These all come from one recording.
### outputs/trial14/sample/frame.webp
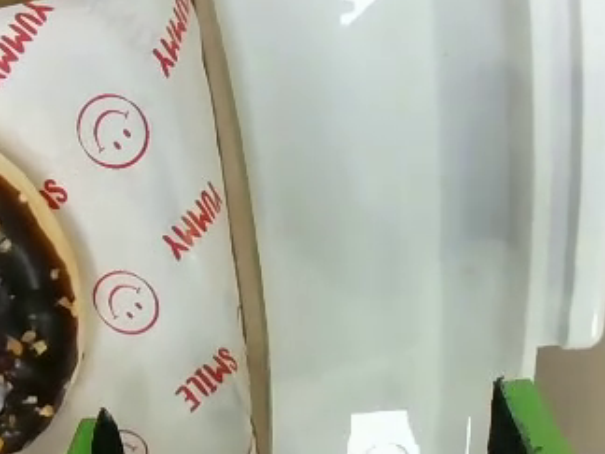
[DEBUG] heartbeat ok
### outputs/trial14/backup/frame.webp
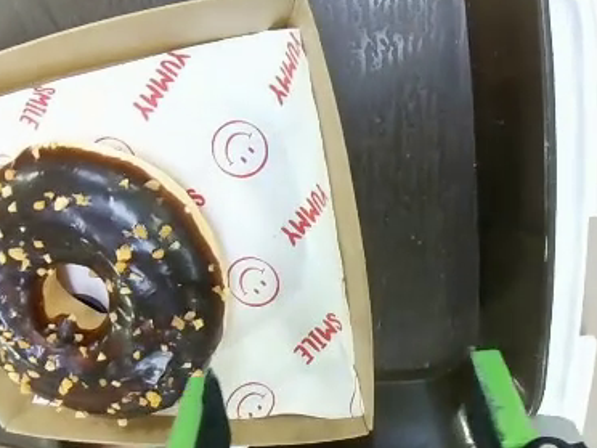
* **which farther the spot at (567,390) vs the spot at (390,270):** the spot at (567,390)
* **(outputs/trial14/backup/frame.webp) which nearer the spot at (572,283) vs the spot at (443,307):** the spot at (443,307)
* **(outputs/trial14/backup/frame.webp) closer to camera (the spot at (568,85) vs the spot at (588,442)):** the spot at (568,85)
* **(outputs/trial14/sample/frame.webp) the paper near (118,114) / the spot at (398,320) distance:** 8.6 cm
